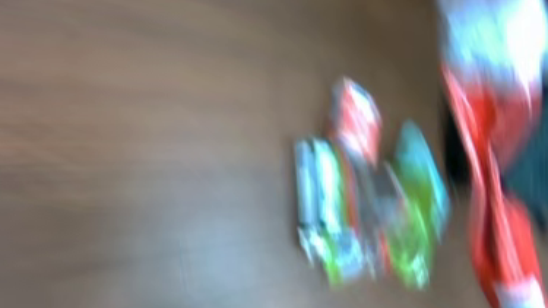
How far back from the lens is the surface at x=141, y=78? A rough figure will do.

Approx. 38 centimeters

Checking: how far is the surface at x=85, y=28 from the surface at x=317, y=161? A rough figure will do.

Approx. 25 centimeters

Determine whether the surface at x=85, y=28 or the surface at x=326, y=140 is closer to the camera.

The surface at x=85, y=28

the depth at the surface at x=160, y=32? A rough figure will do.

Approx. 40 centimeters

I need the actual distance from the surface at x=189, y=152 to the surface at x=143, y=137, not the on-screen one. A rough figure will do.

Approx. 4 centimeters

